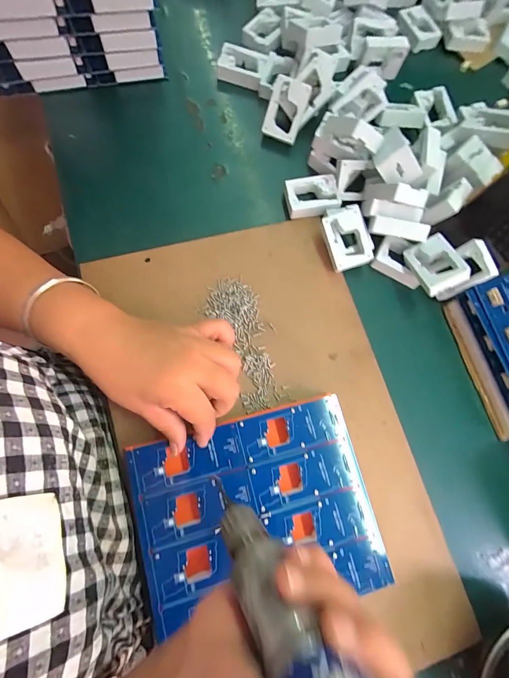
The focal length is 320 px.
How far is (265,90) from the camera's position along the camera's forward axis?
40.5cm

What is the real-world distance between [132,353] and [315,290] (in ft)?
0.662

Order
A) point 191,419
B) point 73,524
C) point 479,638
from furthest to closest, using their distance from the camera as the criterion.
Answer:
point 479,638 → point 191,419 → point 73,524

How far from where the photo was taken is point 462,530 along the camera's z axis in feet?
1.080

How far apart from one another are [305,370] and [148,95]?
15.15 inches

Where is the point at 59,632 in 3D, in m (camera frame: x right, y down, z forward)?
(-0.094, 0.142, 0.148)

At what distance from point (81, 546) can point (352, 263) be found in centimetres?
32.5

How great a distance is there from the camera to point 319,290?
0.344 meters

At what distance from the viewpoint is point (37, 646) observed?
0.140m

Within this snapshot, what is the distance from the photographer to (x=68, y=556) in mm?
165

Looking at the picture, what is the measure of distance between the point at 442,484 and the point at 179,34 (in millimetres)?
642

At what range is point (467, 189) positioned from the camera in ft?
1.095

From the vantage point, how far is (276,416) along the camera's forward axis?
0.286m

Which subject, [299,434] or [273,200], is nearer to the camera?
[299,434]

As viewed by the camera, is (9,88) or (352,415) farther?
(9,88)

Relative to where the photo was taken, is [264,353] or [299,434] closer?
[299,434]

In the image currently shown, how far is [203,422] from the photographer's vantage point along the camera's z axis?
0.239 m

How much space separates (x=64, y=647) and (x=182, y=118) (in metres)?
0.483

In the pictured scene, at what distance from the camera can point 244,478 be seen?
0.268m

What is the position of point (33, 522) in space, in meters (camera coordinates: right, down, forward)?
(-0.112, 0.094, 0.158)

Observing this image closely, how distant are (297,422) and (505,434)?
0.218 m

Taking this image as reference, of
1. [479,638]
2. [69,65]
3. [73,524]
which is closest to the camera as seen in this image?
[73,524]

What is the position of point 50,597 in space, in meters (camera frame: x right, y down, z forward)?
(-0.099, 0.127, 0.150)
